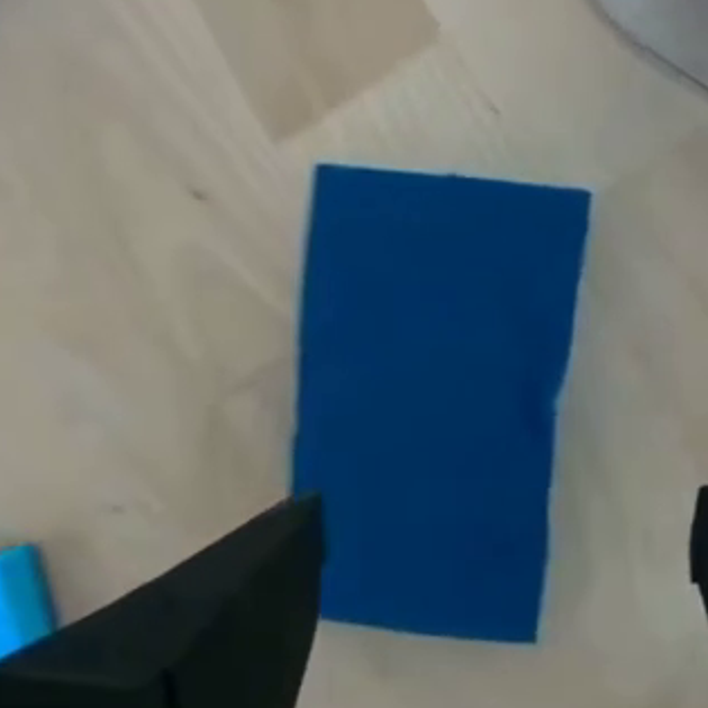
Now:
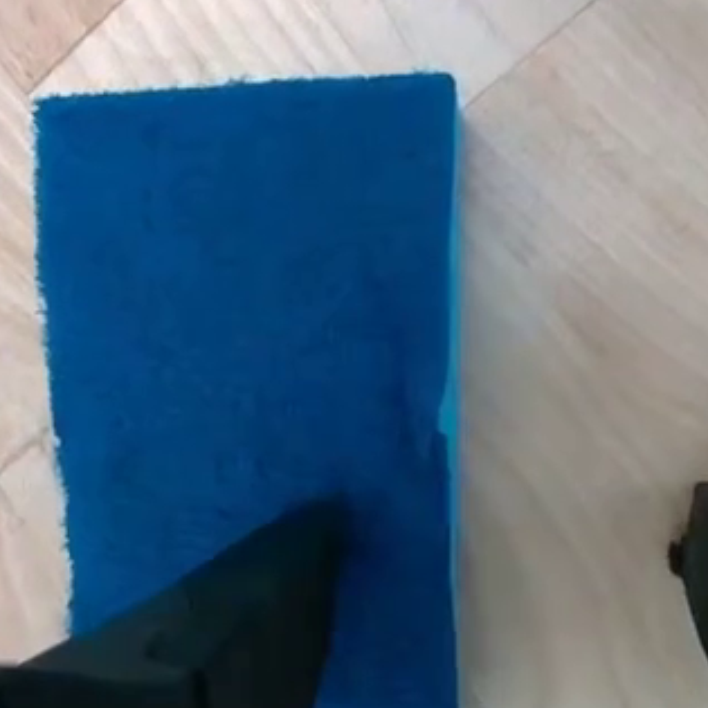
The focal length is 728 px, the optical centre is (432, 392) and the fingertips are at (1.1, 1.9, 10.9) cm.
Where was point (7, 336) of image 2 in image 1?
[240, 307]
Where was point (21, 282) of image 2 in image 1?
[260, 272]
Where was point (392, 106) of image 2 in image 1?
[549, 207]
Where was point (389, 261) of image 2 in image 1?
[531, 301]
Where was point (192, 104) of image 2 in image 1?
[423, 185]
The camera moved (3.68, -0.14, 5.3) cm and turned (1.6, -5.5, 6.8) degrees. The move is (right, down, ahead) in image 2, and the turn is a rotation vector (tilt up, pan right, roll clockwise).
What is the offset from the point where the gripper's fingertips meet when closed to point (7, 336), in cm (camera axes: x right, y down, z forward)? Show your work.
In image 1: (240, 307)
Lens distortion: small
Without the rotation = (240, 307) rotated by (-1.6, 5.5, -6.8) degrees = (306, 348)
Parallax in x = 306 - 7 = 299 px
Pixels from centre = 306 - 432 = -126 px
Depth = (focal length * move right - pixels from centre * move ahead) / parallax = (728 * 3.68 - (-126) * 5.3) / 299 = (2679.04 - (-667.8)) / 299 = 3346.84 / 299 = 11.2 cm
Right of the camera = (x - centre x) * depth / focal length = (7 - 432) * 11.2 / 728 = -6.5 cm
Down from the camera = (y - centre y) * depth / focal length = (336 - 392) * 11.2 / 728 = -0.9 cm
Offset = (right, down, depth) - fingertips = (-6.5, -0.9, 11.2) - (1.1, 1.9, 10.9) = (-7.6, -2.8, 0.3) cm
Is that point where the fingertips would close? no
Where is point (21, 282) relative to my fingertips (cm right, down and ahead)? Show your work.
In image 1: (260, 272)
Lens distortion: small
Without the rotation = (260, 272) rotated by (-1.6, 5.5, -6.8) degrees = (321, 311)
Parallax in x = 321 - 21 = 300 px
Pixels from centre = 321 - 432 = -111 px
Depth = (focal length * move right - pixels from centre * move ahead) / parallax = (728 * 3.68 - (-111) * 5.3) / 300 = (2679.04 - (-588.3)) / 300 = 3267.34 / 300 = 10.9 cm
Right of the camera = (x - centre x) * depth / focal length = (21 - 432) * 10.9 / 728 = -6.2 cm
Down from the camera = (y - centre y) * depth / focal length = (282 - 392) * 10.9 / 728 = -1.6 cm
Offset = (right, down, depth) - fingertips = (-6.2, -1.6, 10.9) - (1.1, 1.9, 10.9) = (-7.3, -3.5, 0.0) cm
Is that point where the fingertips would close? no
